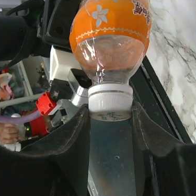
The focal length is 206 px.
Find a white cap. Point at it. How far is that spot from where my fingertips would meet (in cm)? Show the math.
Where the fingertips would meet: pixel (112, 106), depth ≈ 14.9 cm
White cap: pixel (110, 104), depth ≈ 12.5 cm
Ahead = object depth - fingertip depth = 12.5 - 14.9 = -2.4 cm
Right of the fingertips ≈ 0.0 cm
Down from the fingertips ≈ -0.4 cm
Total distance = sqrt(ahead^2 + right^2 + down^2) = sqrt((-2.4)^2 + 0.0^2 + (-0.4)^2) = 2.4 cm
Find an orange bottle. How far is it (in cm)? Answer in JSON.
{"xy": [112, 20], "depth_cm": 12.4}
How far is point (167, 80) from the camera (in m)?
0.429
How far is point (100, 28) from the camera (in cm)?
12.5
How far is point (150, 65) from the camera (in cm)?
46.4
